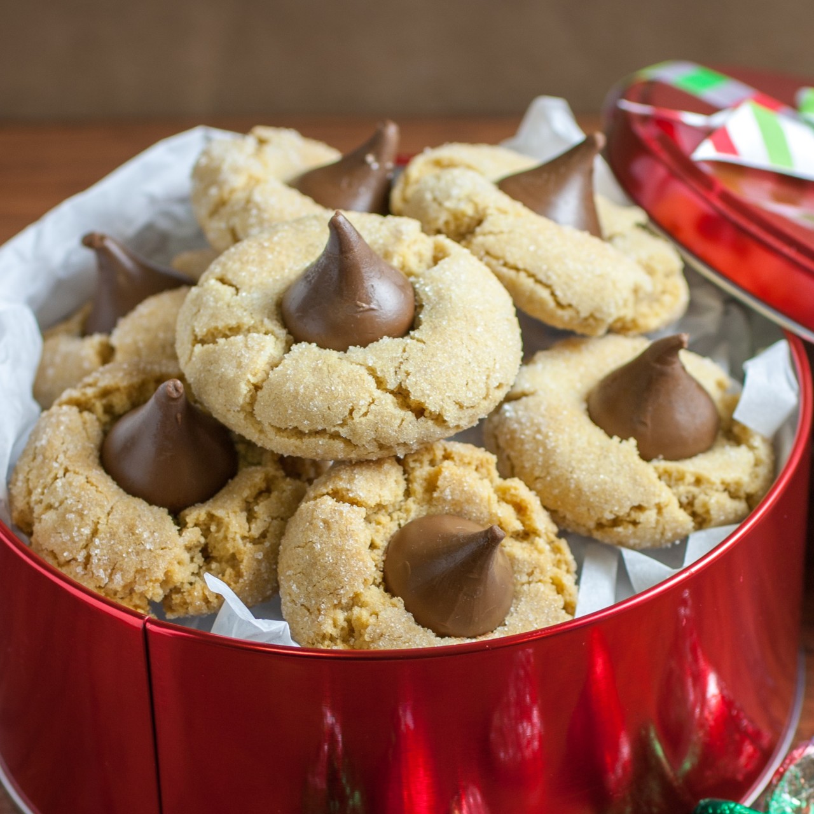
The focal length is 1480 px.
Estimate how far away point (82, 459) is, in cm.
25.1
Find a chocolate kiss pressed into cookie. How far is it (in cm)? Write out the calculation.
Position in the image: (348, 294)
Endpoints: (283, 307), (409, 282)
Size in pixels = √((409 - 283)² + (307 - 282)²) = 128 px
True size ≈ 2.1 cm
Distance = focal length · true size / size in pixels = 1480 · 2.1 / 128 = 24.3 cm
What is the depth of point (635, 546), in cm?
25.8
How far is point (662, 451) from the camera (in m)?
0.26
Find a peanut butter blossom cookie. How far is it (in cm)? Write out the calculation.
Position in the image: (349, 338)
Endpoints: (178, 338), (517, 338)
Size in pixels = 517 - 178 = 339 px
True size ≈ 5.6 cm
Distance = focal length · true size / size in pixels = 1480 · 5.6 / 339 = 24.4 cm
